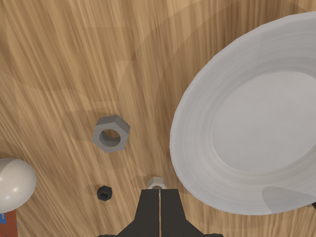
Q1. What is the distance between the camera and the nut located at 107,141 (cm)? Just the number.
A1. 15.7

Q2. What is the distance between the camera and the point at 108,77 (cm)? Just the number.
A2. 14.0

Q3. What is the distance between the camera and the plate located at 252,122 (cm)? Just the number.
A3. 15.5

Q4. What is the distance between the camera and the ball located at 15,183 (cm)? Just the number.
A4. 14.5

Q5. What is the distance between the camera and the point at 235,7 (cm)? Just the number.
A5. 12.2

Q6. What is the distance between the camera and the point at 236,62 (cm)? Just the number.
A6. 12.2

